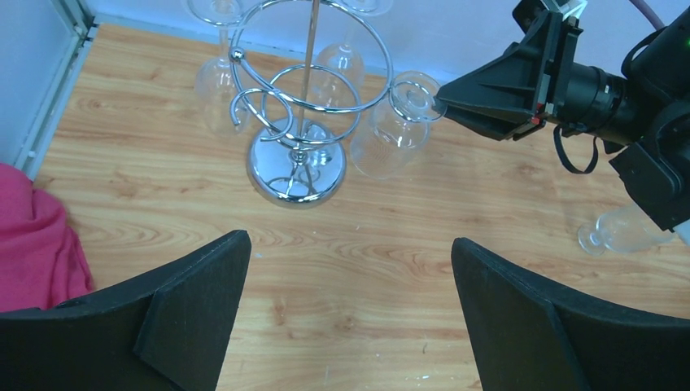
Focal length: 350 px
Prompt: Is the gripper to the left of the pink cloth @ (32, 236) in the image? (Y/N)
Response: N

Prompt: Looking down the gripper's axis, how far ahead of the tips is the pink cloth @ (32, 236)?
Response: approx. 12.2 centimetres

